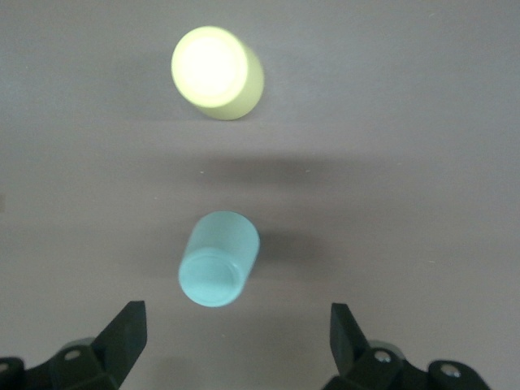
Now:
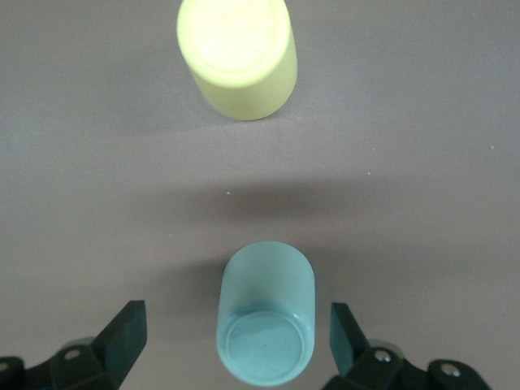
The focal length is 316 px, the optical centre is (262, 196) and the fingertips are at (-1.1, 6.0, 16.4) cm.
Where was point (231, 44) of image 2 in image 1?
[207, 78]
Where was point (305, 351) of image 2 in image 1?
[236, 287]
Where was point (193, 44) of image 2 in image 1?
[181, 76]
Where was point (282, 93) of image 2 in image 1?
[248, 105]
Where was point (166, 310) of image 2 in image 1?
[146, 254]
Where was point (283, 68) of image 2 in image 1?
[247, 92]
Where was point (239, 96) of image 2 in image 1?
[212, 110]
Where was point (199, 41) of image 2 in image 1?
[185, 75]
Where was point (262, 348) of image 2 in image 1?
[209, 282]
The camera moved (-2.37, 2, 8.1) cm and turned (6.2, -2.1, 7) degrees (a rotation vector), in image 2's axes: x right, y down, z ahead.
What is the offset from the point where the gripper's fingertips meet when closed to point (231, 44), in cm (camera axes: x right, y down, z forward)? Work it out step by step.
In image 1: (207, 78)
Lens distortion: small
Corrected for the turn = (207, 78) rotated by (-6.2, 2.1, -7) degrees = (209, 123)
Disparity in y = 123 − 44 = 79 px
Pixels from centre = 123 − 196 = -73 px
Depth = (focal length × move down − pixels from centre × move ahead) ÷ disparity = (316 × 2 − (-73) × 8.1) ÷ 79 = (632 − (-591.3)) ÷ 79 = 1223.3 ÷ 79 = 15.5 cm
Right of the camera = (x − centre x) × depth ÷ focal length = (231 − 262) × 15.5 ÷ 316 = -1.5 cm
Down from the camera = (y − centre y) × depth ÷ focal length = (44 − 196) × 15.5 ÷ 316 = -7.5 cm
Offset = (right, down, depth) − fingertips = (-1.5, -7.5, 15.5) − (-1.1, 6.0, 16.4) = (-0.4, -13.5, -0.9) cm
Between the fingers? no
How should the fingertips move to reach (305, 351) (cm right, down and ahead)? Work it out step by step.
In image 1: (236, 287)
Lens distortion: small
Corrected for the turn = (236, 287) rotated by (-6.2, 2.1, -7) degrees = (261, 327)
Disparity in x = 261 − 305 = -44 px
Pixels from centre = 261 − 262 = -1 px
Depth = (focal length × move right − pixels from centre × move ahead) ÷ disparity = (316 × (-2.37) − (-1) × 8.1) ÷ (-44) = (-748.92 − (-8.1)) ÷ (-44) = -740.82 ÷ (-44) = 16.8 cm
Right of the camera = (x − centre x) × depth ÷ focal length = (305 − 262) × 16.8 ÷ 316 = 2.3 cm
Down from the camera = (y − centre y) × depth ÷ focal length = (351 − 196) × 16.8 ÷ 316 = 8.2 cm
Offset = (right, down, depth) − fingertips = (2.3, 8.2, 16.8) − (-1.1, 6.0, 16.4) = (3.4, 2.2, 0.4) cm
Between the fingers? no
